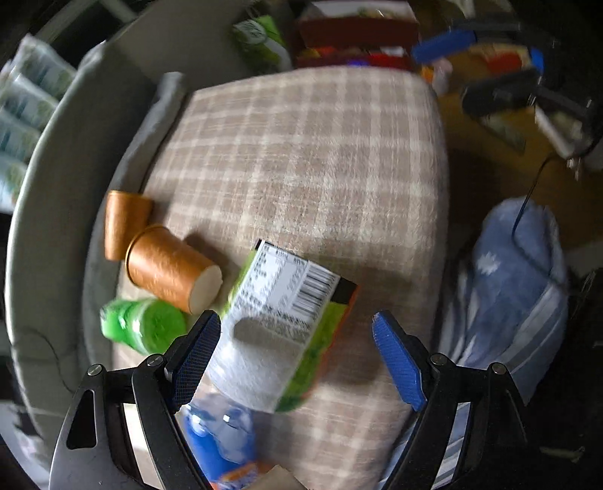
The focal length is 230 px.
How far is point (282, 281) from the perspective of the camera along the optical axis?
0.121m

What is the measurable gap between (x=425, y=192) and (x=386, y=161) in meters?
0.047

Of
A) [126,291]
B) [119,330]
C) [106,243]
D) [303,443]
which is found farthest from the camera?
[126,291]

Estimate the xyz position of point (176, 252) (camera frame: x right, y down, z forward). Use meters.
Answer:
(-0.109, 0.001, 0.191)

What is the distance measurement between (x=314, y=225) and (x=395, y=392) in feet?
0.542

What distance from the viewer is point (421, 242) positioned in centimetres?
17.5

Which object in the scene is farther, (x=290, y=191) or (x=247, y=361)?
(x=290, y=191)

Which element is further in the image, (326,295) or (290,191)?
(290,191)

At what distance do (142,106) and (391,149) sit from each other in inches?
16.10

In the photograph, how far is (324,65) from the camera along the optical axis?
469 millimetres

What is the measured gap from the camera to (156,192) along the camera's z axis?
28.3 cm

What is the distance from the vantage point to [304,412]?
6.96 inches

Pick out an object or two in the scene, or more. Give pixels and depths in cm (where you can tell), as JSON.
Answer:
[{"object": "checked beige cushion", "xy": [320, 150], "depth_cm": 21.6}, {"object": "green cup", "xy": [145, 326], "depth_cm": 17.8}, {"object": "blue striped quilt", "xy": [508, 301]}]

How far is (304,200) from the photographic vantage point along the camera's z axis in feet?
0.695

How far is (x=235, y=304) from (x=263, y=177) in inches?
5.83

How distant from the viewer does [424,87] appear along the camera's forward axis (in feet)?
0.635

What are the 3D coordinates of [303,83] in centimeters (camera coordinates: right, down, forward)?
(0.8, -21.0, 23.7)

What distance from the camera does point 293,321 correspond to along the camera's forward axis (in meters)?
0.118
